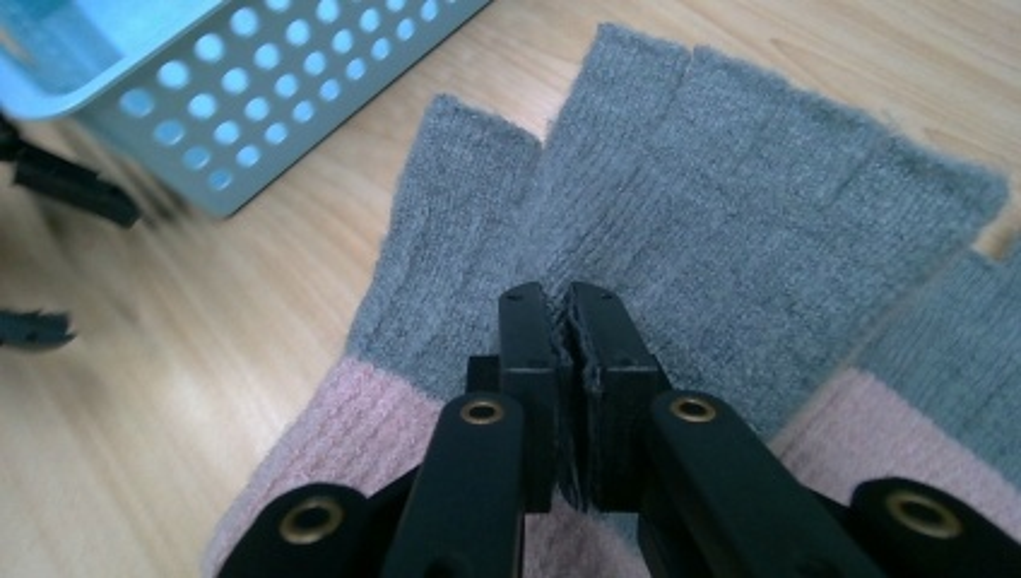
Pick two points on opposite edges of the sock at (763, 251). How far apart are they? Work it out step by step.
Real size ≈ 13.5 cm
Edges: (545, 150), (888, 310)
Size in the image = sqrt((888 - 545)^2 + (310 - 150)^2) = 378 px
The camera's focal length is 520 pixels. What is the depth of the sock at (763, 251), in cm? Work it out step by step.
Depth = focal length * real size / size in the image = 520 * 13.5 / 378 = 18.6 cm
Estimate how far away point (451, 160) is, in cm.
21.2
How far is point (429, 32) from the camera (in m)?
0.248
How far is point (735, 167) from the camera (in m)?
0.199
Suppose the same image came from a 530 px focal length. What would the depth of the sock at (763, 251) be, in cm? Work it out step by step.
Depth = focal length * real size / size in the image = 530 * 13.5 / 378 = 18.9 cm
